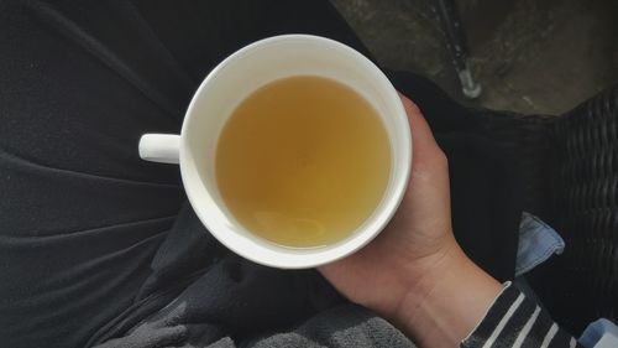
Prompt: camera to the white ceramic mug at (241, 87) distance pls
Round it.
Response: The range from the camera to the white ceramic mug at (241, 87) is 0.42 metres.

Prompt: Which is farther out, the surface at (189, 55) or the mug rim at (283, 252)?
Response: Seen from the camera, of the surface at (189, 55) and the mug rim at (283, 252) the further one is the surface at (189, 55).

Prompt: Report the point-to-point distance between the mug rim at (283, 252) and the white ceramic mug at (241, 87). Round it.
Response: distance from the mug rim at (283, 252) to the white ceramic mug at (241, 87) is roughly 0.08 metres

